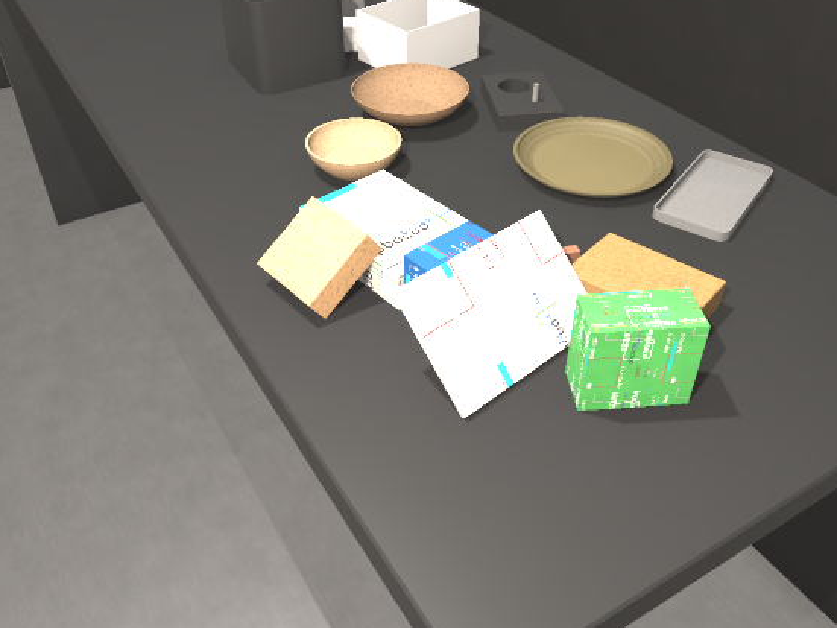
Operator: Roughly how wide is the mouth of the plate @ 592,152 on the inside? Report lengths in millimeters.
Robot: 147 mm
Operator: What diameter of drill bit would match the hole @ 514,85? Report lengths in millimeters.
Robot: 36 mm
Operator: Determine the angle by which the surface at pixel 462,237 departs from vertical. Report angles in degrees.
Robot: 90 degrees
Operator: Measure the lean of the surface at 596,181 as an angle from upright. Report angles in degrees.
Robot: 90 degrees
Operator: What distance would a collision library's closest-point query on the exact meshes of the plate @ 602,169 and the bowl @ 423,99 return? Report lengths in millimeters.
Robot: 73 mm
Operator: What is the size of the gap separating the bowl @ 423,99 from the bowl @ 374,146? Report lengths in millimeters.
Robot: 13 mm
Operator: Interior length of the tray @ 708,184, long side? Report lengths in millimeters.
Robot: 133 mm
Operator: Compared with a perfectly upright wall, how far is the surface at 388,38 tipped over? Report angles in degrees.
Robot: 0 degrees
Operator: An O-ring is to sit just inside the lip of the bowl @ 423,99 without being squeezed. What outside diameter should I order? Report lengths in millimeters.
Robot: 125 mm
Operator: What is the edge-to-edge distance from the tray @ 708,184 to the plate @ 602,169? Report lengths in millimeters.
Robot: 9 mm
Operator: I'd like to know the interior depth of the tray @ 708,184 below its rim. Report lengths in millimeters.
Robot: 8 mm
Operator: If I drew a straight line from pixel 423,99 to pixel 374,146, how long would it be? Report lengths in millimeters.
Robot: 124 mm
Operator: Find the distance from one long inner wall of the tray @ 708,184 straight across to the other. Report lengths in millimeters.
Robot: 66 mm
